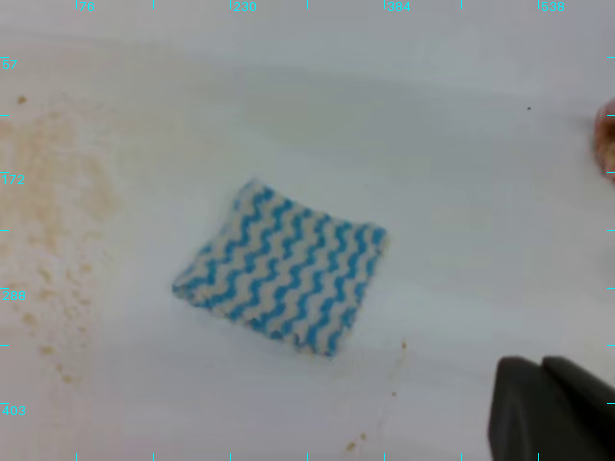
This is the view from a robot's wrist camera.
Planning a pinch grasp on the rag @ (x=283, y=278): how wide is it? Something like 98 millimeters.
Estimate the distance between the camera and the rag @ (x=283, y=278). The depth is 335 millimeters.
